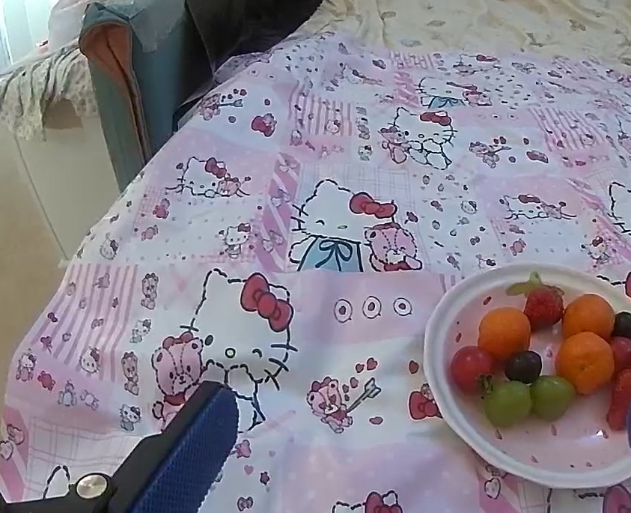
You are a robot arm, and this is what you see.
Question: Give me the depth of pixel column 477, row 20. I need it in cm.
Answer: Pixel column 477, row 20 appears at a camera distance of 97.4 centimetres.

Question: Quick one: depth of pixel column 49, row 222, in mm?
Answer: Relative to the camera, pixel column 49, row 222 sits at a depth of 887 millimetres.

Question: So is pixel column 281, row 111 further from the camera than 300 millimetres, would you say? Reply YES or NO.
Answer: YES

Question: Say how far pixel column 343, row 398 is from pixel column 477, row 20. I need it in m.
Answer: The distance separating pixel column 343, row 398 and pixel column 477, row 20 is roughly 1.017 metres.

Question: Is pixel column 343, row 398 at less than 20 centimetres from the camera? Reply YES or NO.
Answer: NO

